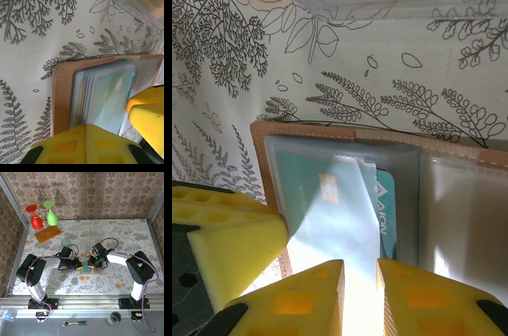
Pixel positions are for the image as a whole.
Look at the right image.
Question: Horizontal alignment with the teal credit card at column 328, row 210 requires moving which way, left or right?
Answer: Left.

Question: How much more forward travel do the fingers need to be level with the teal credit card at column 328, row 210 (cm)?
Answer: Roughly 1.7 cm.

